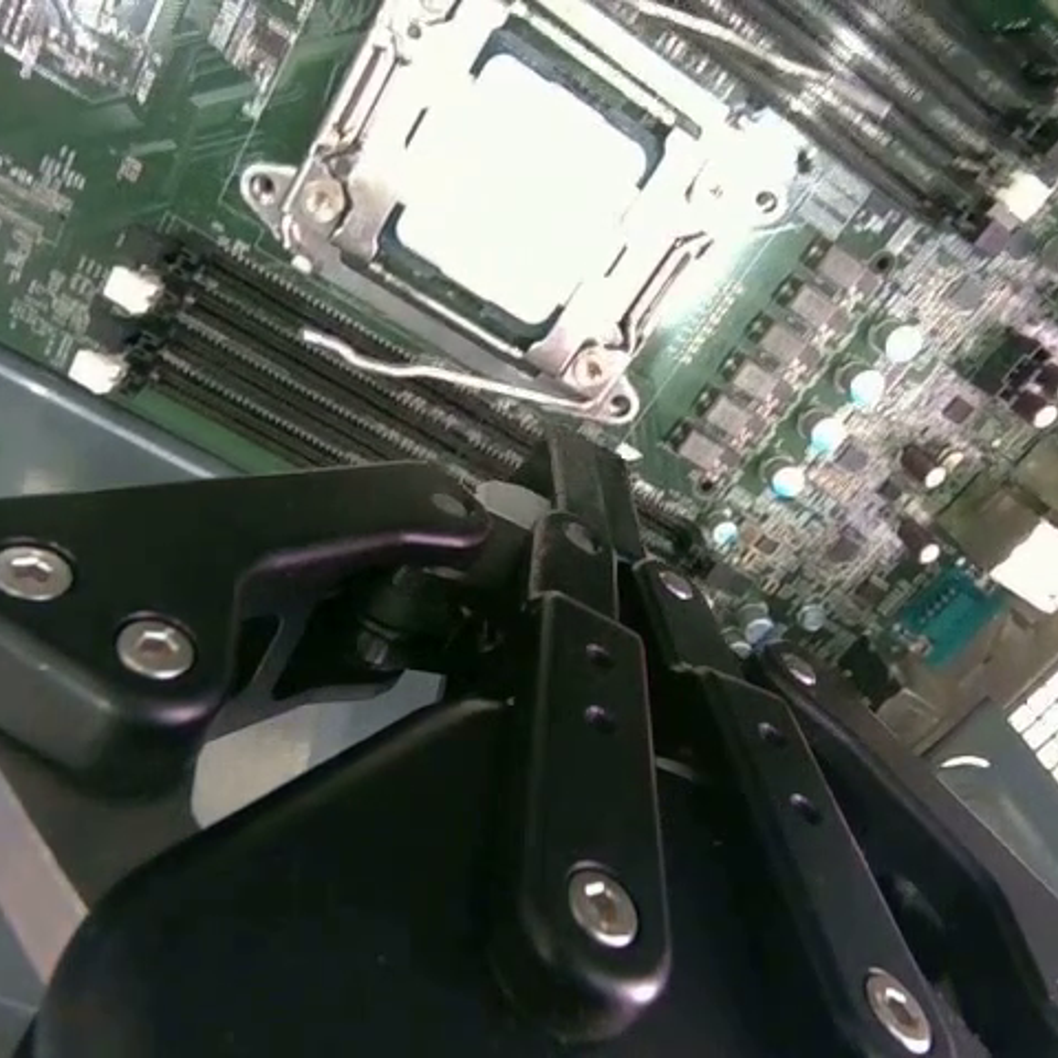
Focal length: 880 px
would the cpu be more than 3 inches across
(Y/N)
N

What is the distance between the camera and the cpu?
About 7.2 inches

